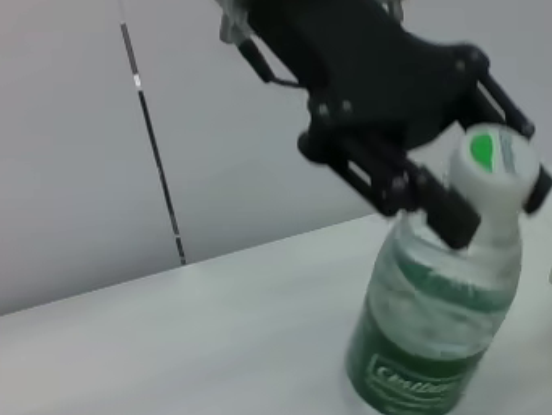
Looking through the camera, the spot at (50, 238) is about 0.871 m away.
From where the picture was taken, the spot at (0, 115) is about 0.841 m away.
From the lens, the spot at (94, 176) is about 0.869 m away.
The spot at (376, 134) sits 0.363 m from the camera.
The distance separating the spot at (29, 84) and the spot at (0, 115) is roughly 0.035 m.
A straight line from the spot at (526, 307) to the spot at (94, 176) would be 0.419 m long.
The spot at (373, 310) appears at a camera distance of 0.429 m.
